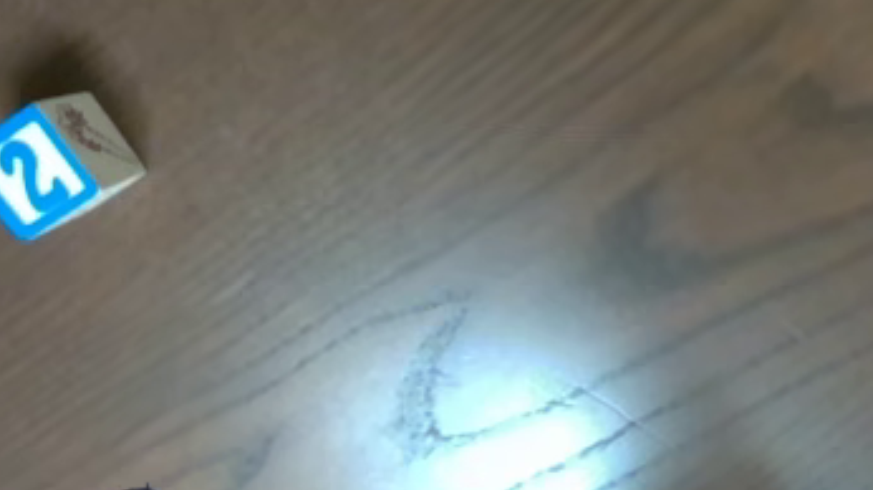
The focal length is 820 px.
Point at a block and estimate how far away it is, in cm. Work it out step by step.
Location: (51, 162)
Endpoints: (16, 113), (84, 214)
Apparent size = sqrt((84 - 16)**2 + (214 - 113)**2) = 122 px
True size ~ 3.2 cm
Depth = focal length * true size / apparent size = 820 * 3.2 / 122 = 21.5 cm
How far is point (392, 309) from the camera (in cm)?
27.5
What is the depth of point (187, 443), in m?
0.29
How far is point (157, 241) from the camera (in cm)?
26.5
